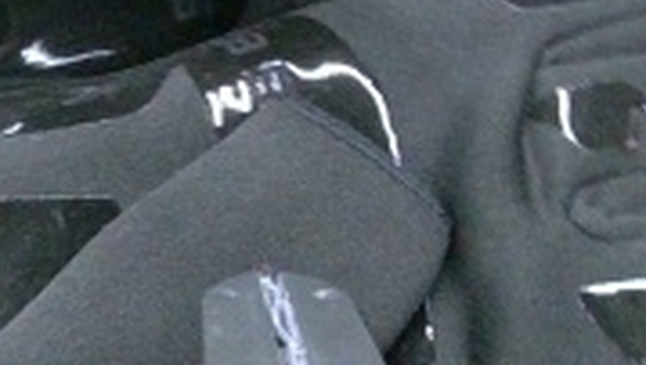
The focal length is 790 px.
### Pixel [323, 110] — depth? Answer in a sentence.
The image puts pixel [323, 110] at a depth of 13.5 cm.

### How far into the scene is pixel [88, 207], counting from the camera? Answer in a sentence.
The z-distance from the camera to pixel [88, 207] is 12.1 cm.

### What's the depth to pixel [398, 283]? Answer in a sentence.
Seen from the camera, pixel [398, 283] lies at a depth of 12.5 cm.

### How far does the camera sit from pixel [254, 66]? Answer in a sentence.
From the viewpoint of this photo, pixel [254, 66] is 13.7 cm away.

